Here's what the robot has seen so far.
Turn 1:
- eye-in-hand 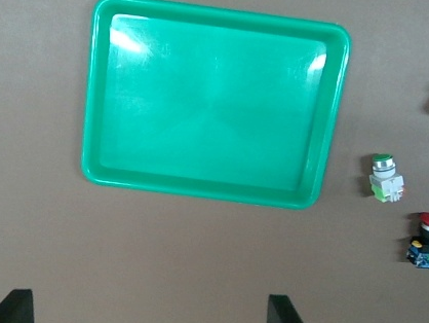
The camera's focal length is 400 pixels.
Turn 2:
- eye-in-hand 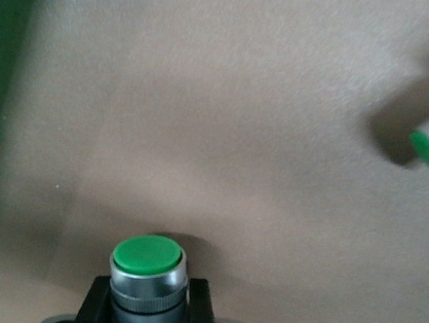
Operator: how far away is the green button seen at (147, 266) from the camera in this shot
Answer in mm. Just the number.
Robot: 134
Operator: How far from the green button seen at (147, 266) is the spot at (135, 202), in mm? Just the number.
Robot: 28
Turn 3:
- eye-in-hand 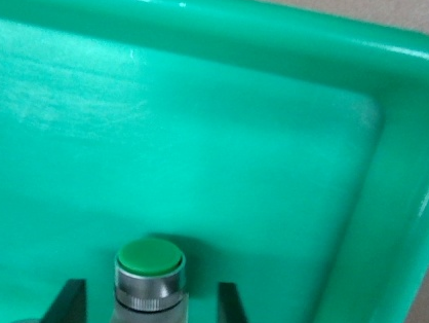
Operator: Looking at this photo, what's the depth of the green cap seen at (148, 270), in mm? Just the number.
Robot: 141
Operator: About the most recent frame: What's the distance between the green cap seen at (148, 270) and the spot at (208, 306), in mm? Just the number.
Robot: 50
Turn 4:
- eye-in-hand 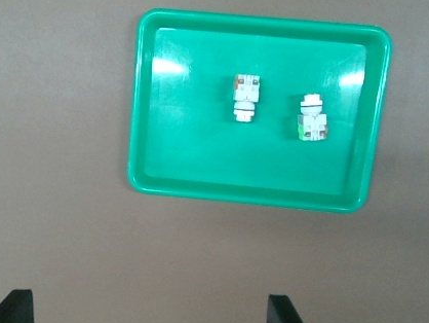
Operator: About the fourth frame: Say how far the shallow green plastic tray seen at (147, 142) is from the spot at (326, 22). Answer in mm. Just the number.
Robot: 292
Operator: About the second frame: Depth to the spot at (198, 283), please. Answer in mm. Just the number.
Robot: 157
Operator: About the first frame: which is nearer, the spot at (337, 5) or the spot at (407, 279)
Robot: spot at (337, 5)
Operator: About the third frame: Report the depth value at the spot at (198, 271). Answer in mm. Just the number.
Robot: 173
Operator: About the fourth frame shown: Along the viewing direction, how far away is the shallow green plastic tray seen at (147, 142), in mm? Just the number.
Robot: 576
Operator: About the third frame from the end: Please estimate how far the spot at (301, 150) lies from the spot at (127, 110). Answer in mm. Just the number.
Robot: 64
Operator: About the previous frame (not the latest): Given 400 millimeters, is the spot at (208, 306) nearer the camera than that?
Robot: Yep
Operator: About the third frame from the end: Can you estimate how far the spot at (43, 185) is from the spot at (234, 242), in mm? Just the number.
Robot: 78
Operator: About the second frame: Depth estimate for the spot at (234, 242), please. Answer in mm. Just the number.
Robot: 159
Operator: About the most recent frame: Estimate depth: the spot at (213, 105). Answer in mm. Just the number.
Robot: 572
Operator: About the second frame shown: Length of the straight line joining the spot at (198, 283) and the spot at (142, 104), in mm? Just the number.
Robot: 73
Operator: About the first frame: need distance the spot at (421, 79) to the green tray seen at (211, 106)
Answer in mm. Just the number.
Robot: 293
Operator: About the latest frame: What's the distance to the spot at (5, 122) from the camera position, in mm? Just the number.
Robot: 563
